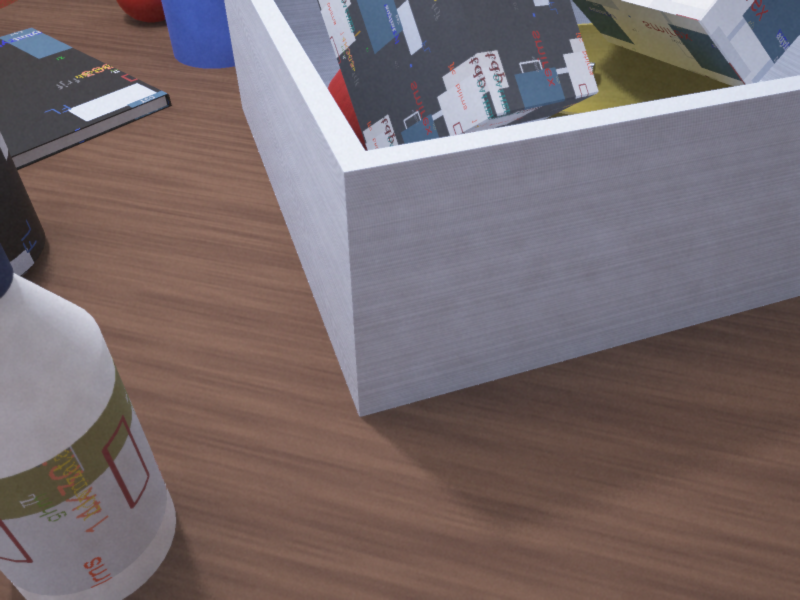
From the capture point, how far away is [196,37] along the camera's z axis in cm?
52.9

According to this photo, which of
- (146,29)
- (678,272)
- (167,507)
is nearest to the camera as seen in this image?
(167,507)

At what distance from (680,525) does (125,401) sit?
0.199 meters

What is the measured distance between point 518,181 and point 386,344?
0.080 metres

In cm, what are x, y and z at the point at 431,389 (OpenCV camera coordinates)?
(1.4, 3.9, 28.9)

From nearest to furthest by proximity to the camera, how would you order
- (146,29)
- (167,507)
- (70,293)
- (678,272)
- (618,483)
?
(167,507)
(618,483)
(678,272)
(70,293)
(146,29)

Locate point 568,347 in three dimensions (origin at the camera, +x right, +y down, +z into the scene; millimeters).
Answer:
(76, 21, 303)

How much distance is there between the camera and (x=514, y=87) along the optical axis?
0.897ft

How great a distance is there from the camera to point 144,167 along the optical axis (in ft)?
1.421

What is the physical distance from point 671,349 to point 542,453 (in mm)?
90

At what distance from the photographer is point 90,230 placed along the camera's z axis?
38.3 centimetres

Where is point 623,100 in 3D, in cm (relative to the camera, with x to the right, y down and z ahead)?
(15.4, -13.8, 46.2)

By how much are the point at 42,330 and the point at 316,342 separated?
0.511 ft

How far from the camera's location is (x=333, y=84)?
37.9cm

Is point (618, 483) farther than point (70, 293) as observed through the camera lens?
No

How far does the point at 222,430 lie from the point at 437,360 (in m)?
0.094

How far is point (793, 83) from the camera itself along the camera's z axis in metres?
0.250

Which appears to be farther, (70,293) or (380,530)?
(70,293)

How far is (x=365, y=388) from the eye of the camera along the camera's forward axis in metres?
0.274

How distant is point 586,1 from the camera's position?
421 mm

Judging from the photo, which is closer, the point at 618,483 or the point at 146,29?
the point at 618,483

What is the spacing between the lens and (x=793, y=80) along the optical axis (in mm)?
252

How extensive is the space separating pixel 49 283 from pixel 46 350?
202mm
